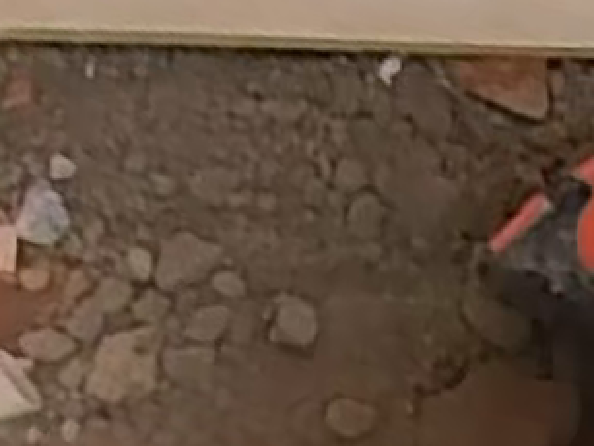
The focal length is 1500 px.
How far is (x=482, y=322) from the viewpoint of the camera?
55.6 centimetres

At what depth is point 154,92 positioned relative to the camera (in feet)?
2.002

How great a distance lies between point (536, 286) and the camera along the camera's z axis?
0.519 meters

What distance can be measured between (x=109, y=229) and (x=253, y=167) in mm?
62

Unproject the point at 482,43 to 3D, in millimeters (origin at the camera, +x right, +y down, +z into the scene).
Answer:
(77, -75, 619)

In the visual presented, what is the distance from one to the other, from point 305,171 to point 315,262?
4.1cm

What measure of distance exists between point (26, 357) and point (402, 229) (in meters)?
0.150

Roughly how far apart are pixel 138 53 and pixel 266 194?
0.297ft

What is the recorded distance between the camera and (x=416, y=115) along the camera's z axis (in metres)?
0.613

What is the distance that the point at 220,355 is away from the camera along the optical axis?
0.548 m

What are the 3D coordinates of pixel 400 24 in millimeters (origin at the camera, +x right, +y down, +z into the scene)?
(43, -83, 619)

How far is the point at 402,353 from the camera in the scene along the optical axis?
1.813 feet

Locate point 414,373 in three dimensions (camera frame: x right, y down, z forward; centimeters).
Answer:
(4.3, 5.5, 54.9)

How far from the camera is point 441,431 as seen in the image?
526 millimetres

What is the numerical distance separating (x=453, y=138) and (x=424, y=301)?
0.258 ft

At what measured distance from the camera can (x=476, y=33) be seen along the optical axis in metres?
0.620

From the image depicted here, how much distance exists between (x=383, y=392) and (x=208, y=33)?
169 millimetres

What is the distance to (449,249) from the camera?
0.581 meters
